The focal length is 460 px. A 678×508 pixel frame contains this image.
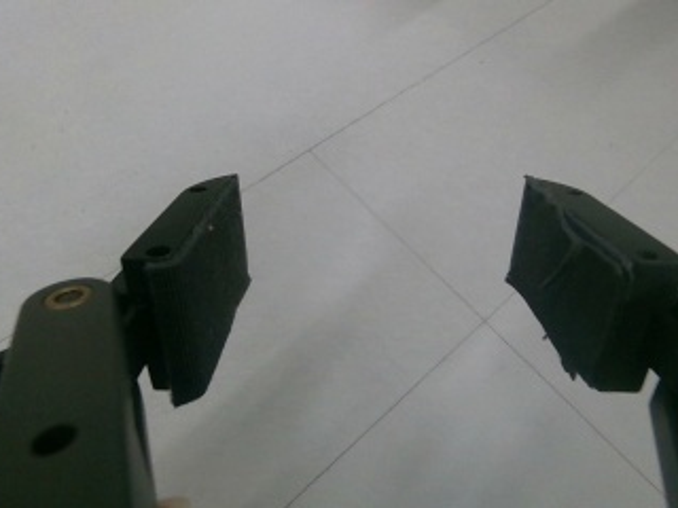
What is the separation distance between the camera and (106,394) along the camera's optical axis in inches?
2.27

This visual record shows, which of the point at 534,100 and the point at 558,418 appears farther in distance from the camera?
the point at 534,100

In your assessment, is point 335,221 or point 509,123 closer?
point 335,221

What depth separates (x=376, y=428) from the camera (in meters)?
0.133

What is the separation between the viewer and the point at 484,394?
0.454 feet

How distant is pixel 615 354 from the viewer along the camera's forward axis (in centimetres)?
8.0

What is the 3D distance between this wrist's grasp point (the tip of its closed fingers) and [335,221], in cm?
6.0

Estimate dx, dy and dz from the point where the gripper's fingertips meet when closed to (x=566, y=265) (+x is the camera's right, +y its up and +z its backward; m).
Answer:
(0.037, -0.007, 0.019)

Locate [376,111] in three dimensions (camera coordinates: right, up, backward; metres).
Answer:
(0.016, 0.060, -0.193)

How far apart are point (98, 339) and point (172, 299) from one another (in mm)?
14

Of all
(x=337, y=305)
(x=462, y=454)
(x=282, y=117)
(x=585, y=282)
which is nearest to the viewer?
(x=585, y=282)

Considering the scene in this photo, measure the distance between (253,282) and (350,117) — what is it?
83 millimetres

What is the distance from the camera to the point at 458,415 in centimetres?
13.5

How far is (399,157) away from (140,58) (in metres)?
0.123

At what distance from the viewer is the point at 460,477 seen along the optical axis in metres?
0.127

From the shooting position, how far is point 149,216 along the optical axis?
0.166m

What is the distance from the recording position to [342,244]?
162 mm

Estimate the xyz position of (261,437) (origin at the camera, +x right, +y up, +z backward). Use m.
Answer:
(-0.022, -0.052, -0.131)

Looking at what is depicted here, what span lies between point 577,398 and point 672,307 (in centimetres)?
7.3

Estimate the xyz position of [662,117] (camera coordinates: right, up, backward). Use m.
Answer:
(0.140, 0.059, -0.194)

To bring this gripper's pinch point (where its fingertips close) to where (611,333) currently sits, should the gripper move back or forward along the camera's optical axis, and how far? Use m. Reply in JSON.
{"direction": "back", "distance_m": 0.029}

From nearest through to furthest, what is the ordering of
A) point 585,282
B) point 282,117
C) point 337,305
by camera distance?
point 585,282
point 337,305
point 282,117

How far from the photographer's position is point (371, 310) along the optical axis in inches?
5.94

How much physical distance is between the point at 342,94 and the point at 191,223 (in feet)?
0.427

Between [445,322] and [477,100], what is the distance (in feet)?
0.339

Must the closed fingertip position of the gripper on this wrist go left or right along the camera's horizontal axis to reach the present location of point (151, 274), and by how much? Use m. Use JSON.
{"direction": "left", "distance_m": 0.038}
